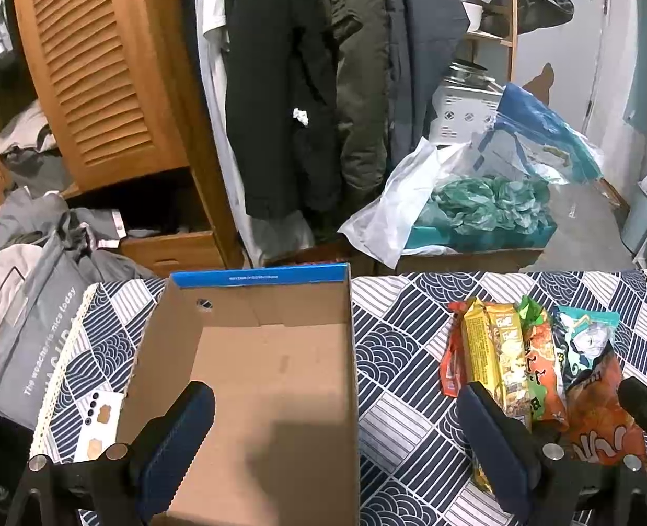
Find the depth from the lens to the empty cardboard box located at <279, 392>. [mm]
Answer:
363
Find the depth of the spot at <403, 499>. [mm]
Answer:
252
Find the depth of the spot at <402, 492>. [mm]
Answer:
258
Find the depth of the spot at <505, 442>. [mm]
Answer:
65
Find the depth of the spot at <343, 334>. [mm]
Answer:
411
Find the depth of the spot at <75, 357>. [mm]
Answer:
406
